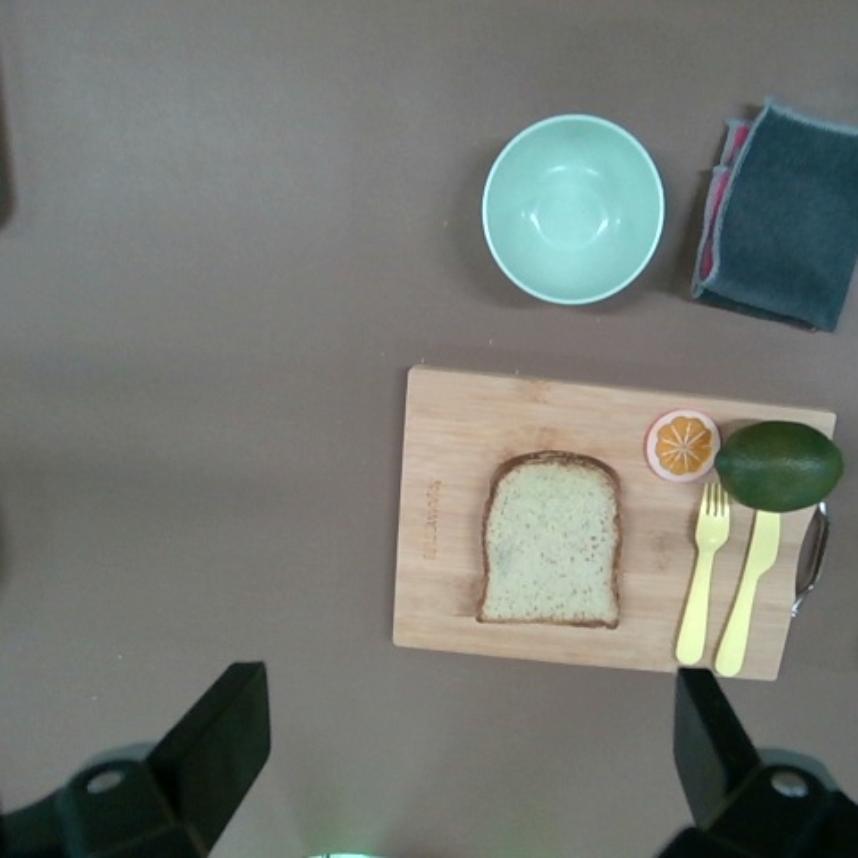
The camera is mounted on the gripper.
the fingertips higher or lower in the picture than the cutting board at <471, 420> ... Lower.
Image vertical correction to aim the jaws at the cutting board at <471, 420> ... Up.
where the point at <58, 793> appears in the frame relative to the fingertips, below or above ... Below.
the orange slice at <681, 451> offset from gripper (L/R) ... Right 0.135 m.
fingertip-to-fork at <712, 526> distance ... 0.407 m.
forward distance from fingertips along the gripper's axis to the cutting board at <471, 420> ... 0.373 m.
